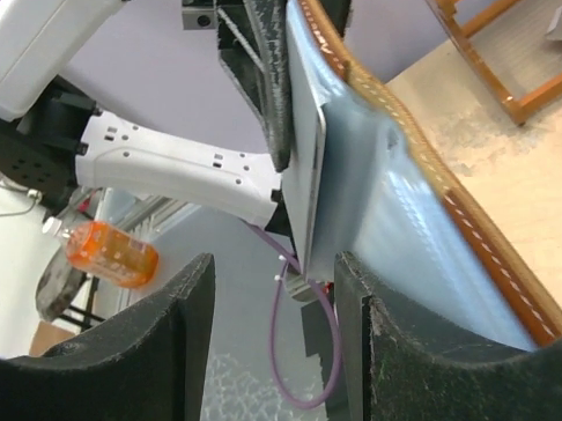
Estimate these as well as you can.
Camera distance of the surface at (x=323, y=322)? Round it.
The surface at (x=323, y=322) appears at a camera distance of 0.54 m.
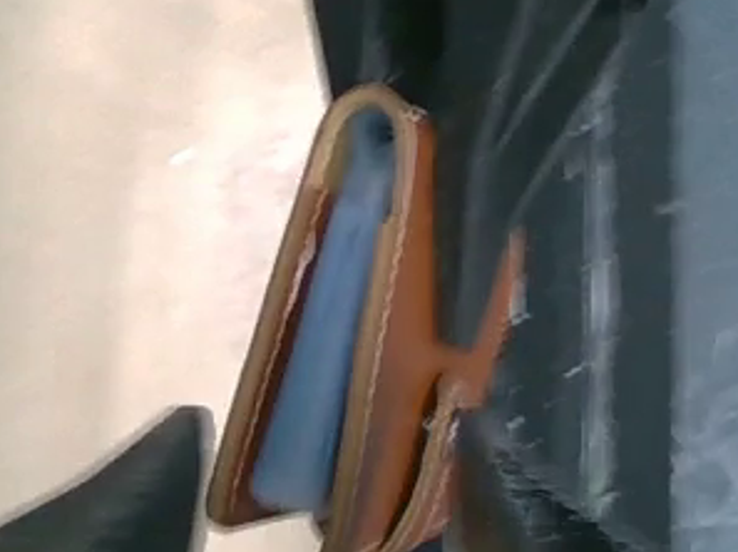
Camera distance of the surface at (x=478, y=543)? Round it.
The surface at (x=478, y=543) appears at a camera distance of 0.09 m.
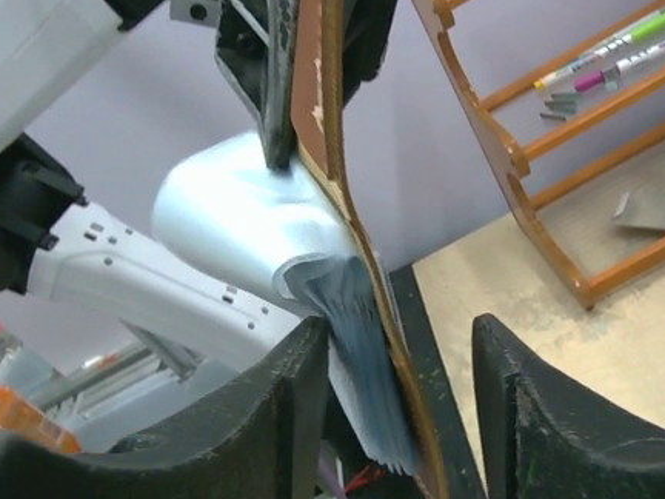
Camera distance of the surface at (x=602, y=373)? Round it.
The surface at (x=602, y=373) appears at a camera distance of 0.48 m.
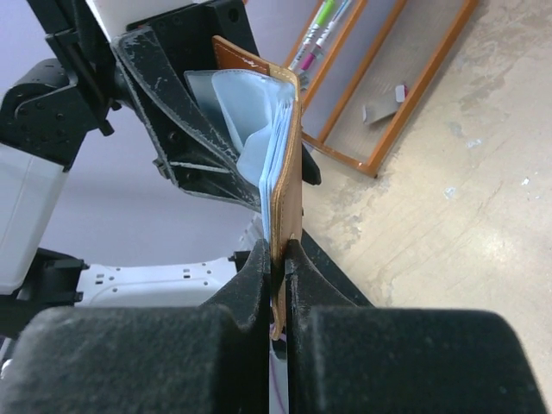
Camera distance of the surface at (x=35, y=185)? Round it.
The surface at (x=35, y=185) appears at a camera distance of 0.29 m.
